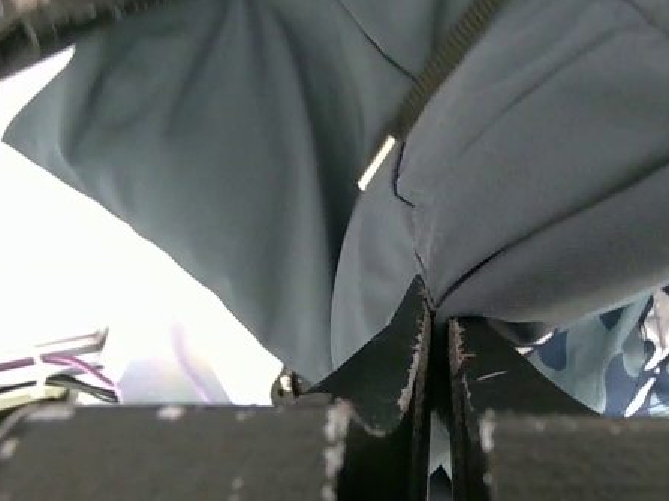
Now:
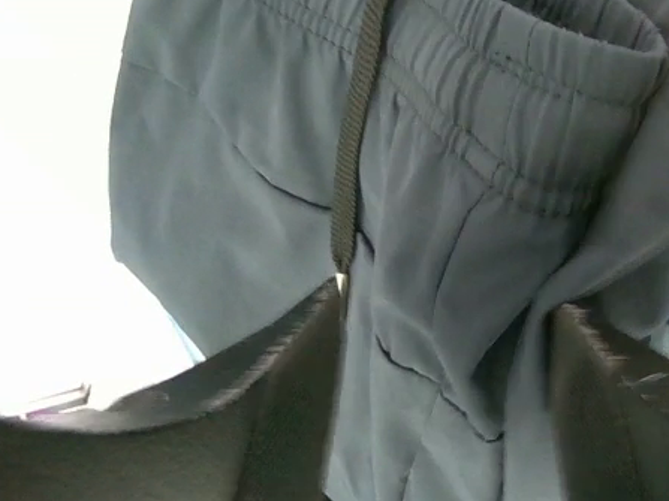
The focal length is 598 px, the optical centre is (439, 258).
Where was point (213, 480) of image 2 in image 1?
on the gripper
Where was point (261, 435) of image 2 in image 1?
on the gripper
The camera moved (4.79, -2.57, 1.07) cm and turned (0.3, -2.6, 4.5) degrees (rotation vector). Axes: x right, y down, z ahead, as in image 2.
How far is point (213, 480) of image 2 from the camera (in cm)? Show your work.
In image 1: it moves with the camera, so can't triangulate
Depth by eye ~ 5.5 cm
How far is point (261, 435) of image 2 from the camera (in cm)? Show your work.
In image 1: it moves with the camera, so can't triangulate
Depth by eye ~ 7.2 cm
